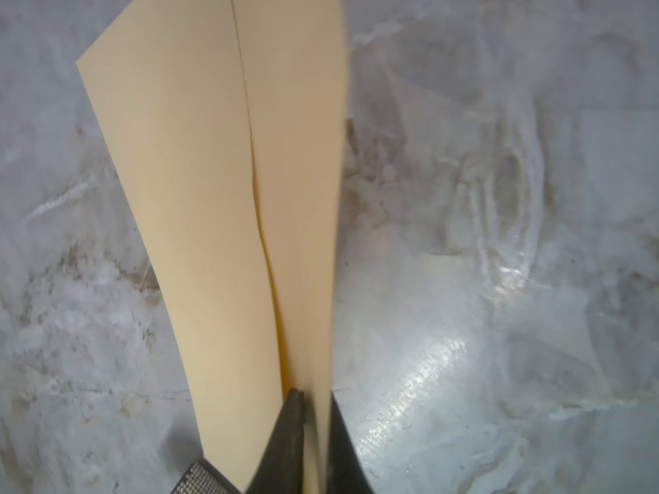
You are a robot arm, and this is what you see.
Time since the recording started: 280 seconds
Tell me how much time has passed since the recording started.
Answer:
280 seconds have passed since the recording started.
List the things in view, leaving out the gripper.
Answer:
tan folded paper item, mottled grey surface
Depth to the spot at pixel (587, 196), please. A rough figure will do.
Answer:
roughly 115 millimetres
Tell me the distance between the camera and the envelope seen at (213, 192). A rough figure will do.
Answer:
roughly 139 millimetres
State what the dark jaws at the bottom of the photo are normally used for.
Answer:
They are normally used for grasping and holding objects.
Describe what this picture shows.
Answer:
A dark gripper is at the edge of a tan, folded paper item that looks like an envelope, above a shiny, mottled grey surface.
